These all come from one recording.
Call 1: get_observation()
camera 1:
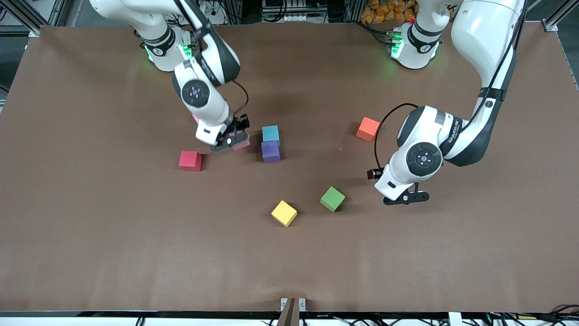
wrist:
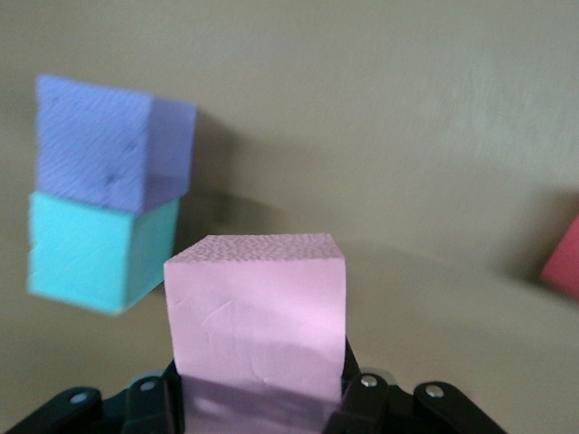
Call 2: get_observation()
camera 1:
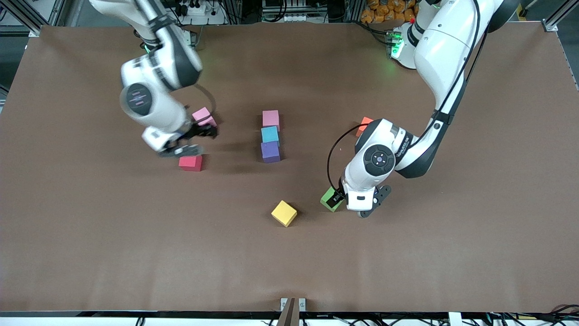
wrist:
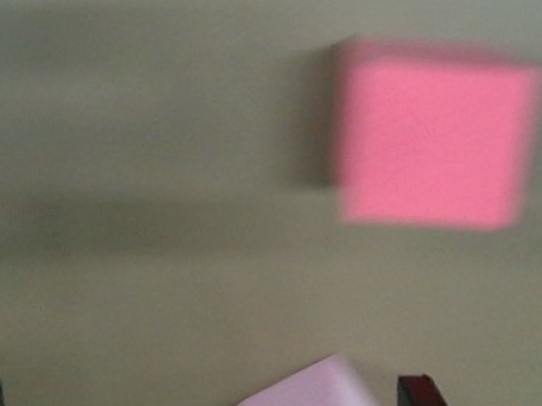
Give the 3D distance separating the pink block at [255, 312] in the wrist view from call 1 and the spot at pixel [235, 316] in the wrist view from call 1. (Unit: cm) approximately 0.6 cm
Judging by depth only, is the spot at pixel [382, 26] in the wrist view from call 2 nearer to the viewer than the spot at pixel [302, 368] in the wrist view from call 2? yes
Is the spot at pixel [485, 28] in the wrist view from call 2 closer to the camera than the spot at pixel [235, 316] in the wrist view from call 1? no
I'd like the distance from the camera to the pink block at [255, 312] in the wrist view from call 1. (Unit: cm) approximately 10.6 cm
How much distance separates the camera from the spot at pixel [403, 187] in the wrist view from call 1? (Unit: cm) approximately 21.9 cm
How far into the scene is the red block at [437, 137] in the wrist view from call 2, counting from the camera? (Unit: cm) approximately 23.6 cm
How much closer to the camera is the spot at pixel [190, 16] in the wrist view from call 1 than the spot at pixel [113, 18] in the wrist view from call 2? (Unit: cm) 7.3 cm
